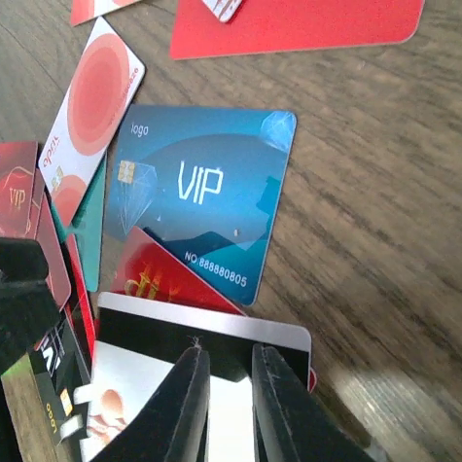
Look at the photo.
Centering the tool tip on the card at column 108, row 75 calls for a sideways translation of 53 millimetres left.
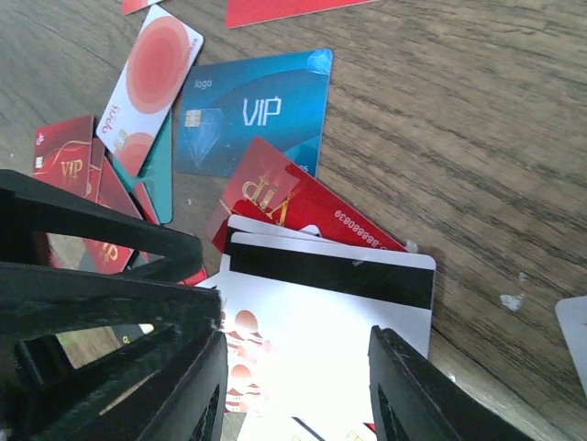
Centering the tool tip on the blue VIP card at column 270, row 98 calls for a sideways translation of 12 millimetres left.
